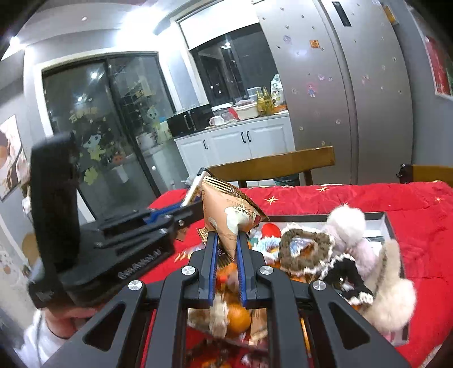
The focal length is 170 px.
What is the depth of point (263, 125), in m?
1.464
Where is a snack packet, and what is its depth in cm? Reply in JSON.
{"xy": [230, 212], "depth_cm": 12.0}
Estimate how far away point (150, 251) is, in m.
0.096
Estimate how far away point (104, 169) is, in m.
1.327
